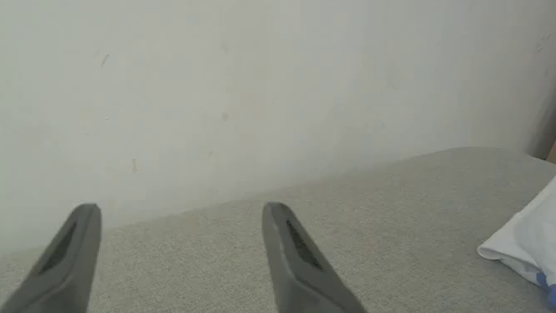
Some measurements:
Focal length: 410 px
I need the actual distance from the point at (170, 93) to the point at (315, 24), not the on-screen one. Report lengths in mm. Roughly is fine.
Answer:
209 millimetres
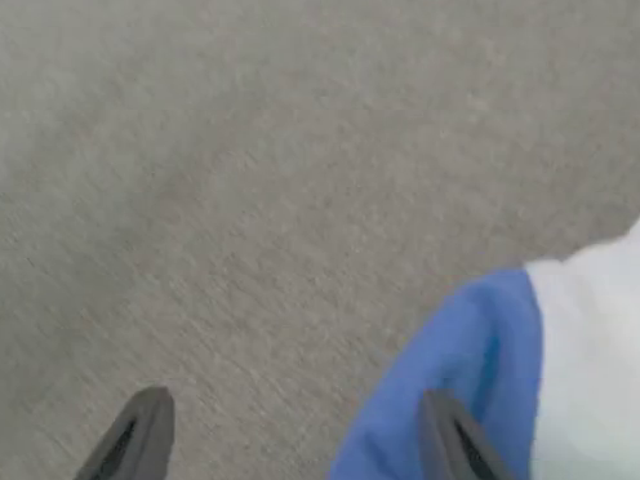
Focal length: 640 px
I need the actual distance from the point at (100, 204) to the point at (101, 165), not the on-screen one. Report lengths in mm. Roughly is fine.
Answer:
16 millimetres
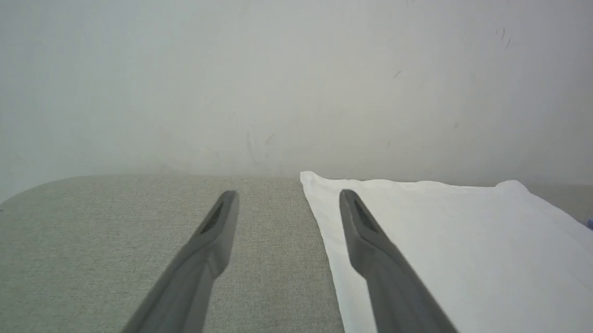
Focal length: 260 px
I need the actual distance from the point at (171, 207) to the point at (558, 11), not the on-screen one. Report lengths in mm. Roughly is fine.
Answer:
624 millimetres
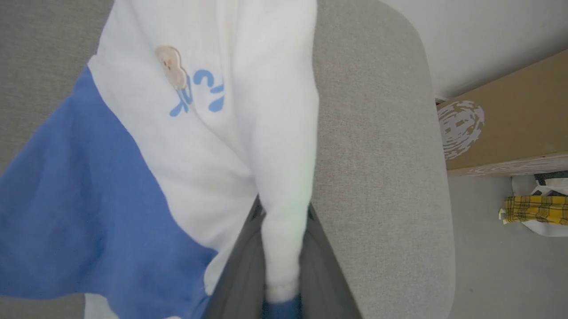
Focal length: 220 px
I need the actual distance from the point at (126, 164) to the point at (376, 156), not the on-screen one. Report lengths in mm. Roughly is fine.
Answer:
219 millimetres
